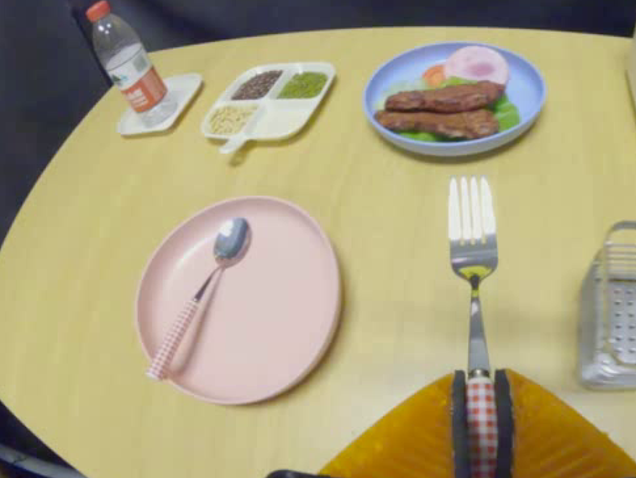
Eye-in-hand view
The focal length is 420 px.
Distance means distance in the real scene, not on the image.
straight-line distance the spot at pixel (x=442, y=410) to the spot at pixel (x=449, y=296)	22cm.
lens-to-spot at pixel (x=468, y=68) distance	45cm.
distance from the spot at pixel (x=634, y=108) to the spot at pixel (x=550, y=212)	21cm.
